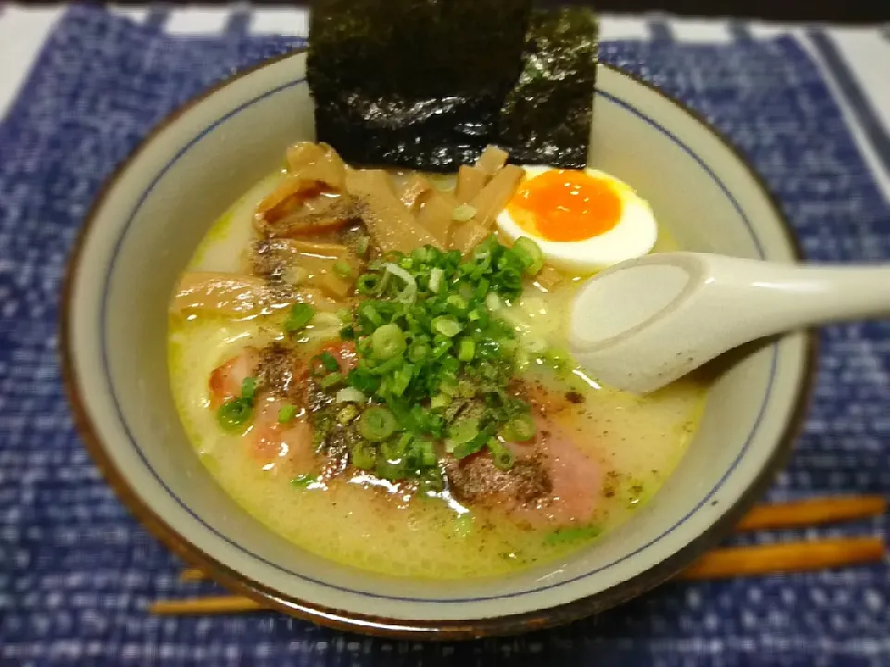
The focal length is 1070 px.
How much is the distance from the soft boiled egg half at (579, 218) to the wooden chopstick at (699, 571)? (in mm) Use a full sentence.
The vector from the soft boiled egg half at (579, 218) to the wooden chopstick at (699, 571) has a length of 114 millimeters.
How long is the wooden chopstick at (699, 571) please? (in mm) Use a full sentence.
Tip to tip, the wooden chopstick at (699, 571) measures about 207 millimeters.
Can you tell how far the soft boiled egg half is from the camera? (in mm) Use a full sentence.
The camera depth at the soft boiled egg half is 340 millimeters.
